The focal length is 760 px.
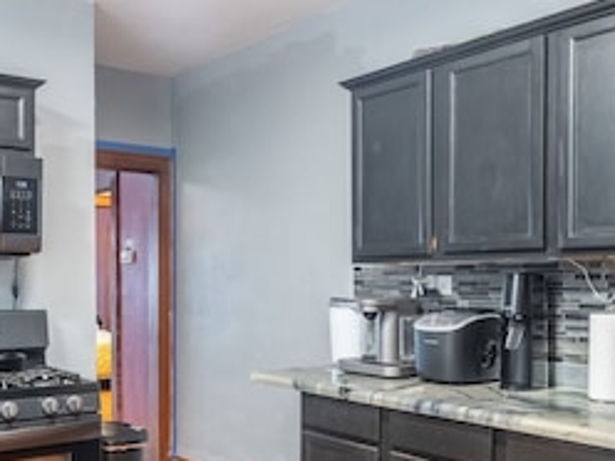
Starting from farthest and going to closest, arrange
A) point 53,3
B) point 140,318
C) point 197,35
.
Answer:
point 140,318 → point 197,35 → point 53,3

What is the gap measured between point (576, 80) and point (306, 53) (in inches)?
70.9

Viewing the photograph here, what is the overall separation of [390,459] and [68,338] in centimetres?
166

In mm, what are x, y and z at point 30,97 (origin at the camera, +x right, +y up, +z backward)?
(-1171, 554, -3161)

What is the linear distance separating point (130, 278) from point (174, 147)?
1.00 meters

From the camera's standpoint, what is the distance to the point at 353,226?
3.31m

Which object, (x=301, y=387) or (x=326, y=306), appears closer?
(x=301, y=387)

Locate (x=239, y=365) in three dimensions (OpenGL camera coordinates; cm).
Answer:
(-41, -80, -440)

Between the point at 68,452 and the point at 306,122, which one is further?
the point at 306,122

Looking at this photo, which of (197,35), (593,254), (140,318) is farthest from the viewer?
(140,318)

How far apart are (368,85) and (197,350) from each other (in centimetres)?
222

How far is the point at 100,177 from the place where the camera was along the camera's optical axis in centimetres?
625

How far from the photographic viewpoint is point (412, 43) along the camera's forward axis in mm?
3588

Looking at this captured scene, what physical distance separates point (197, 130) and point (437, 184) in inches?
87.8

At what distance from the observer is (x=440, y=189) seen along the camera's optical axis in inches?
117

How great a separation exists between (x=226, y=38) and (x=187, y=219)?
1156mm

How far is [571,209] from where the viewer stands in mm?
2594

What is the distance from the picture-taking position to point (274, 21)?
4140 mm

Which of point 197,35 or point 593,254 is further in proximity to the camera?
point 197,35

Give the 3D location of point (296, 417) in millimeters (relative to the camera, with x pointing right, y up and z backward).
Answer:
(-70, -1003, -4013)

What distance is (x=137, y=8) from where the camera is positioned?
12.6 ft

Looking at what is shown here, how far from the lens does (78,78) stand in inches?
143

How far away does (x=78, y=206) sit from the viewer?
3.56 meters
